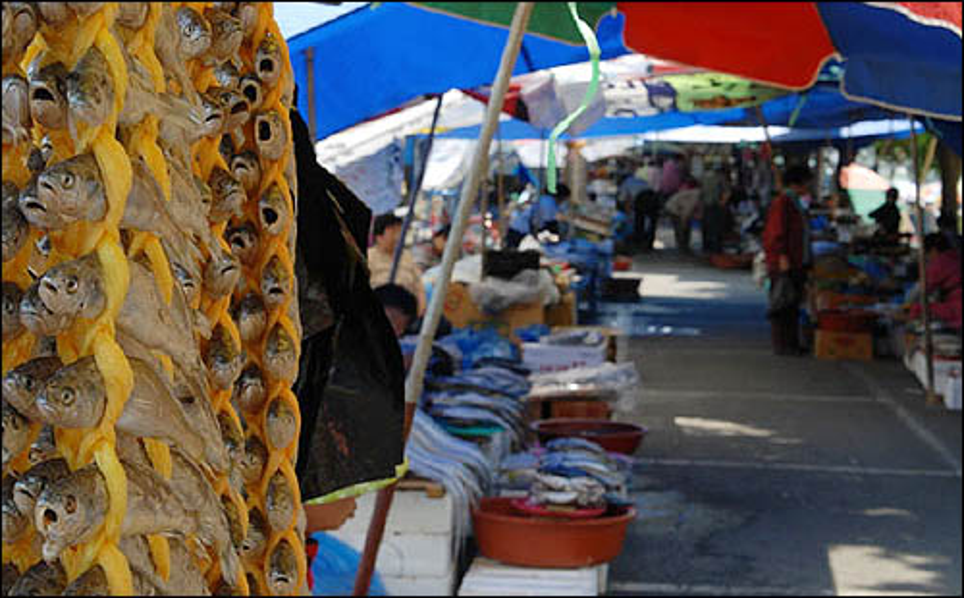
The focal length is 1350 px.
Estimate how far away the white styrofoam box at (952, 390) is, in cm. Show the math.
Edges: (952, 375), (952, 410)
Real span ~ 27.3 cm
Apparent span = 410 - 375 = 35 px
Depth = focal length * real span / apparent span = 1350 * 27.3 / 35 = 1053.0 cm
